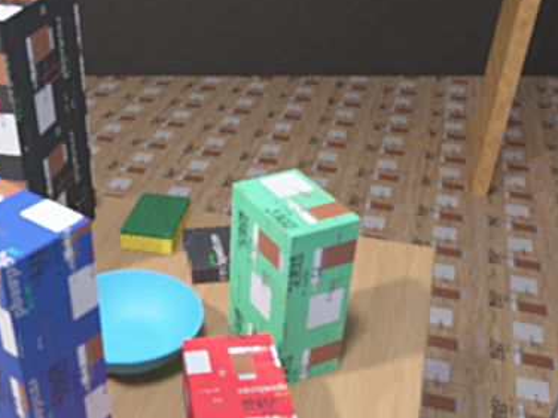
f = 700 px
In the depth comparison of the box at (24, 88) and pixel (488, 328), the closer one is the box at (24, 88).
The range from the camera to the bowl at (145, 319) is 698 mm.
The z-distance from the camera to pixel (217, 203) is 2720 mm.
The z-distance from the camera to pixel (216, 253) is 785 mm.
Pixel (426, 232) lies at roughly 2613 mm from the camera.
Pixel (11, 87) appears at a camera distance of 622 mm.
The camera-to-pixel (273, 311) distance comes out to 605 mm.
